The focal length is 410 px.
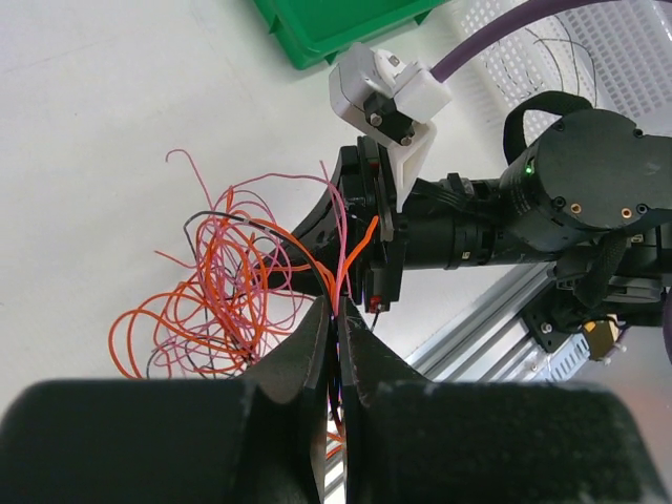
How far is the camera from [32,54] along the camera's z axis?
0.375m

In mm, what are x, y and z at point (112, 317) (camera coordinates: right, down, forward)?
(-204, 53, 369)

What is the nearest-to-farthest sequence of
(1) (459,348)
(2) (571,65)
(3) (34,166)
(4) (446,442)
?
(4) (446,442) → (3) (34,166) → (1) (459,348) → (2) (571,65)

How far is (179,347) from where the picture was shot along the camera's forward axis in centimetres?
37.8

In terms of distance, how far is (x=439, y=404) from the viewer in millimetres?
32

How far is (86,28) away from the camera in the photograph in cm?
39.4

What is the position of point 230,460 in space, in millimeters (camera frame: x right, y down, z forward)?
(-9, 16, 33)

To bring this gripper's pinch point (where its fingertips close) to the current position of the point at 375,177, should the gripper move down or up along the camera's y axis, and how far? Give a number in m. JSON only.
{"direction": "up", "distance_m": 0.064}

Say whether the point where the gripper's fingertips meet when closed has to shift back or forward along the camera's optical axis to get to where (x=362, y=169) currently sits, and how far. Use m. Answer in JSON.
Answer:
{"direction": "forward", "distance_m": 0.092}

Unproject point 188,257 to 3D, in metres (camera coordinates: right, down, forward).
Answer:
(-0.146, -0.001, 0.399)

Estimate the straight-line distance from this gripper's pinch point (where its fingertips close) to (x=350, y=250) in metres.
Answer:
0.100

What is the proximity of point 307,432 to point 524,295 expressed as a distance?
1.773 ft

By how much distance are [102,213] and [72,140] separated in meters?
0.073

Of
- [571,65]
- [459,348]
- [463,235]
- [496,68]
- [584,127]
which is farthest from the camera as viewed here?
[571,65]

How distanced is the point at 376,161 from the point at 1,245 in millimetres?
330

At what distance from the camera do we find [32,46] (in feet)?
1.233

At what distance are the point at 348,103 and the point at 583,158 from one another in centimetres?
11.1

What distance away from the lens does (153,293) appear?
1.260 ft

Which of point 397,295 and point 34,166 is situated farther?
point 34,166

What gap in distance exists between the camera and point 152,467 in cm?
3.0

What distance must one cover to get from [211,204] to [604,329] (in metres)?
0.554

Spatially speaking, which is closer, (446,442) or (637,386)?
(446,442)

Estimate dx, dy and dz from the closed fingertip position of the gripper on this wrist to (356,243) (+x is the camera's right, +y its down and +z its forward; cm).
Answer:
(1.2, -2.6, 9.3)

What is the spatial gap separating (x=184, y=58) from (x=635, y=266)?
43.8cm

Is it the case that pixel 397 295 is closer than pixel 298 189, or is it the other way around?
pixel 397 295

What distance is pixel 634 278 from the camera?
25.0cm

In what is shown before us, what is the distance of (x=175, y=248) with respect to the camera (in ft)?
1.300
